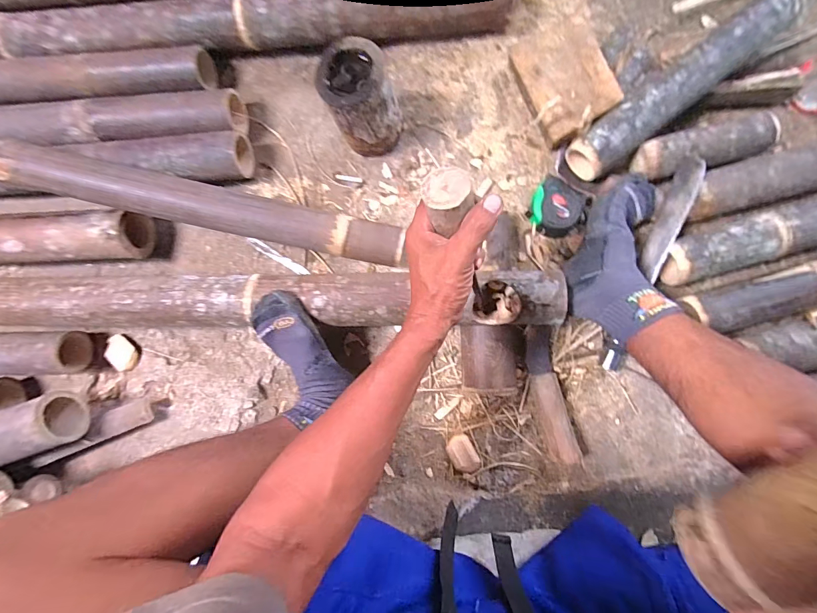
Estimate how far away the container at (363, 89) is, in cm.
56.9
